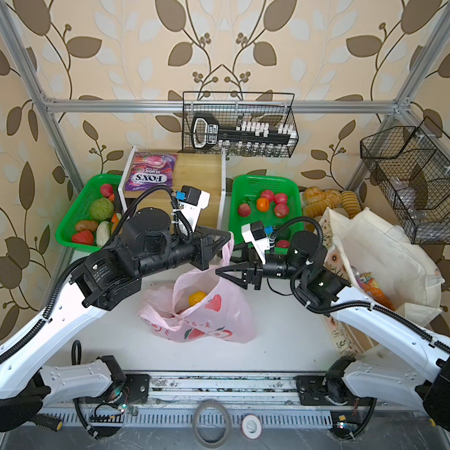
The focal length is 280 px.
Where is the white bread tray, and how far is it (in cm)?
(315, 200), 115.0 cm
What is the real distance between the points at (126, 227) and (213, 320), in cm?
40.6
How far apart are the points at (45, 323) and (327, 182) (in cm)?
116.4
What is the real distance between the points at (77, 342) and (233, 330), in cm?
42.9
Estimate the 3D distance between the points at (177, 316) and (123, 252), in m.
0.260
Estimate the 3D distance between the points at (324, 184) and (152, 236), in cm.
102.3
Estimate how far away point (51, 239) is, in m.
1.003
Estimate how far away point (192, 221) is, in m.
0.495
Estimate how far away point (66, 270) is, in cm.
42.3
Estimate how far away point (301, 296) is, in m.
0.574
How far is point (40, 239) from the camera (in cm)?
95.2
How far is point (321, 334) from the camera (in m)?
0.857
